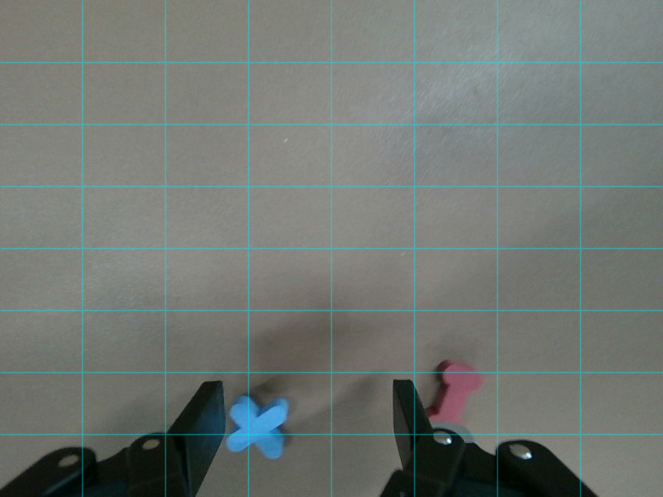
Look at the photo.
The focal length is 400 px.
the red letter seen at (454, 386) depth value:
7 in
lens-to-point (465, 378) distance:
7 in
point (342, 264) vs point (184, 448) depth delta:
2 in
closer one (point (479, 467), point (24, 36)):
Point (479, 467)
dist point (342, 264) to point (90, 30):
6 in
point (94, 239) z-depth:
7 in
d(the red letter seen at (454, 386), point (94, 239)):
7 in
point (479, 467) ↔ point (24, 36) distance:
9 in
